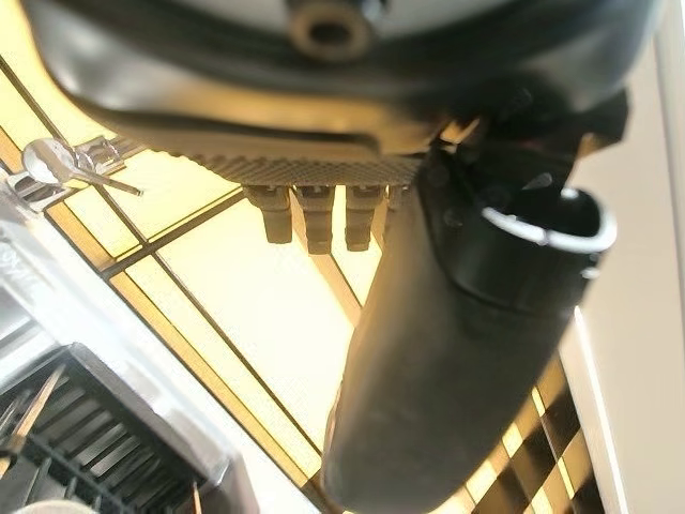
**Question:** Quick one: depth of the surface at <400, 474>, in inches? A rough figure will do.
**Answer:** 3 inches

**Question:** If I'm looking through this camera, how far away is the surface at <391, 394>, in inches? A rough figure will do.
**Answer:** 3 inches

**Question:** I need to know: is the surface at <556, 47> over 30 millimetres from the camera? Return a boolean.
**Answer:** true

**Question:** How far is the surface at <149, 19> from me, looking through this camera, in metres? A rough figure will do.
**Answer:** 0.04 metres

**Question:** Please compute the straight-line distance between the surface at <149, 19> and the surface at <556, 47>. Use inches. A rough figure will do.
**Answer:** 2 inches

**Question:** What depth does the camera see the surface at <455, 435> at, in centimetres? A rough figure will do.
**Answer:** 7 centimetres

